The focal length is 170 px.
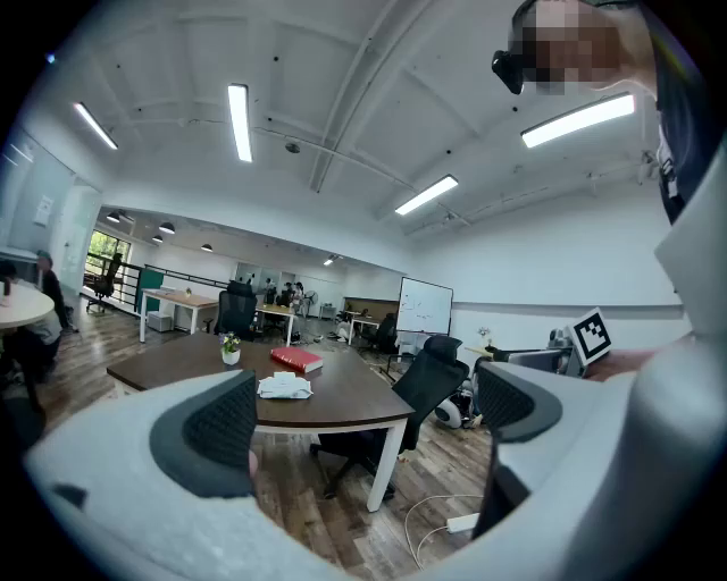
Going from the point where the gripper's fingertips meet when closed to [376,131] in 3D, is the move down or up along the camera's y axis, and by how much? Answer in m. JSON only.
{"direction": "up", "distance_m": 2.304}

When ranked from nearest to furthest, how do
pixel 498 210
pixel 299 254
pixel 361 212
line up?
1. pixel 498 210
2. pixel 361 212
3. pixel 299 254

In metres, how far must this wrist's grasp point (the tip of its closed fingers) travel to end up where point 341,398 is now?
0.701

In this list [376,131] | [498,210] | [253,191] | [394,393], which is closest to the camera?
[394,393]

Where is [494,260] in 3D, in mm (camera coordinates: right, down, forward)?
(2199, -474, 2598)

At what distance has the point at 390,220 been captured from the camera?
417.2 centimetres

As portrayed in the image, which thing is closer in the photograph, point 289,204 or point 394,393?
point 394,393

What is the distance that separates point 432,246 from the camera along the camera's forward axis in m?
4.004

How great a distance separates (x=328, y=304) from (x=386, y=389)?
4.996 metres

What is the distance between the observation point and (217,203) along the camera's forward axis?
252.8 cm

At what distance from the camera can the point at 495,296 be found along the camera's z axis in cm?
249.6

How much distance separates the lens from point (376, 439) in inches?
26.40

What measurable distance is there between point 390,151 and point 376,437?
10.883 feet

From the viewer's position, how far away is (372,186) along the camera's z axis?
10.570 feet

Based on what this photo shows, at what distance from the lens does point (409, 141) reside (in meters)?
2.029

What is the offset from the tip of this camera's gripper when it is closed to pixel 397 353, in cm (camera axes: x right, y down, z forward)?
(65.4, 148.7, 372.2)

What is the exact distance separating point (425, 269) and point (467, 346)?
2.049m

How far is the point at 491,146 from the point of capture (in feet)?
5.345

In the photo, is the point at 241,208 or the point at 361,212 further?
the point at 361,212

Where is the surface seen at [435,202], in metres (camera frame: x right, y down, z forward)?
(1.183, -1.505, 2.751)

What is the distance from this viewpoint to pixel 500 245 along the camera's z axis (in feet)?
8.289

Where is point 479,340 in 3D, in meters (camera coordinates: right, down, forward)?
(1.933, 0.933, 2.621)

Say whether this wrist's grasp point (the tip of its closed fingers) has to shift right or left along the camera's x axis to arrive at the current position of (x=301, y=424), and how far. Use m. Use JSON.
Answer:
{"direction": "left", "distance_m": 0.225}

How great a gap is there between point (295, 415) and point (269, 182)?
13.248ft

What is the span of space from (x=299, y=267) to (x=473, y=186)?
5.051 metres

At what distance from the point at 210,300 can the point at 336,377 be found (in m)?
2.895

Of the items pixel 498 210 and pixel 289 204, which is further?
pixel 289 204
